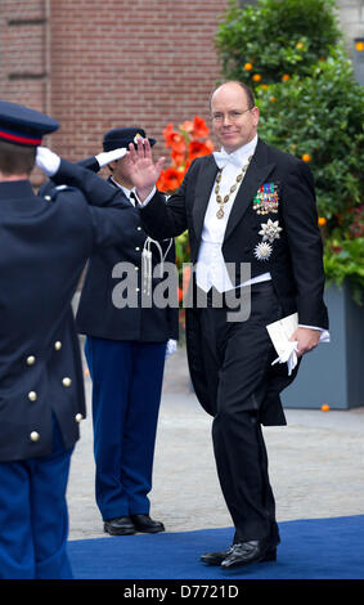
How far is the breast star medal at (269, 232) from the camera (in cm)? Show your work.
Edge pixels: (277, 220), (270, 243)
True size ≈ 10.1 cm
Apparent size = sqrt((277 - 270)^2 + (243 - 220)^2) = 24 px
Focal length ≈ 2390 px
Distance = focal length * true size / apparent size = 2390 * 10.1 / 24 = 1005.8 cm
